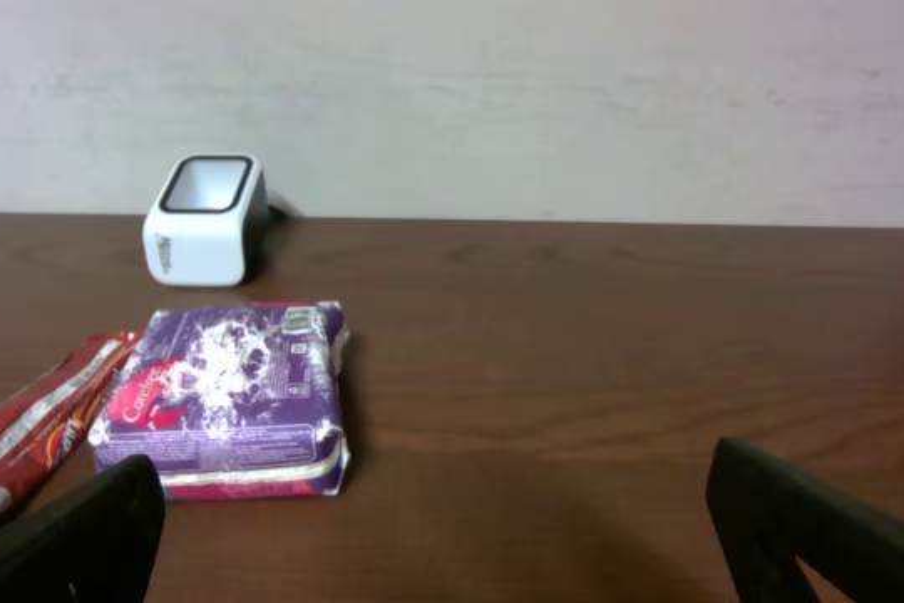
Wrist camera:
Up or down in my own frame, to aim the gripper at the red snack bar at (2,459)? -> down
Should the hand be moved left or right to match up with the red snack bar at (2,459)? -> left
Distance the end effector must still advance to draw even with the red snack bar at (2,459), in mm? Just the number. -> 150
